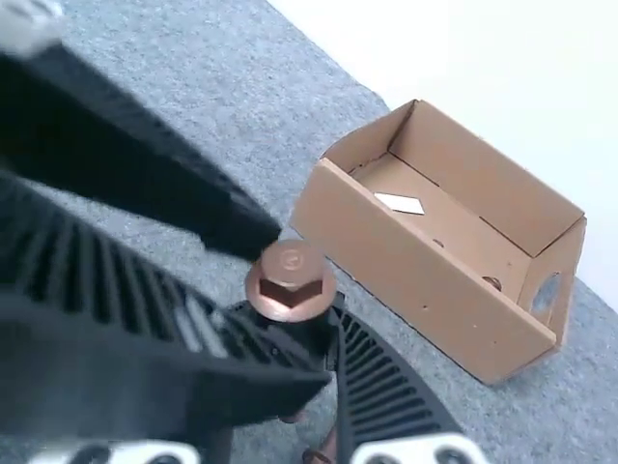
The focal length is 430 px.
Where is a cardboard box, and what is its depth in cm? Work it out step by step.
Pixel: (462, 268)
Edge pixels: (332, 146), (567, 323)
Size in the image = √((567 − 332)² + (323 − 146)²) = 294 px
Actual size ≈ 19.8 cm
Depth = focal length × actual size ÷ size in the image = 430 × 19.8 ÷ 294 = 29.0 cm
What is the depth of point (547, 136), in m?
0.44
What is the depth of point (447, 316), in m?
0.29
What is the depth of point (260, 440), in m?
0.23
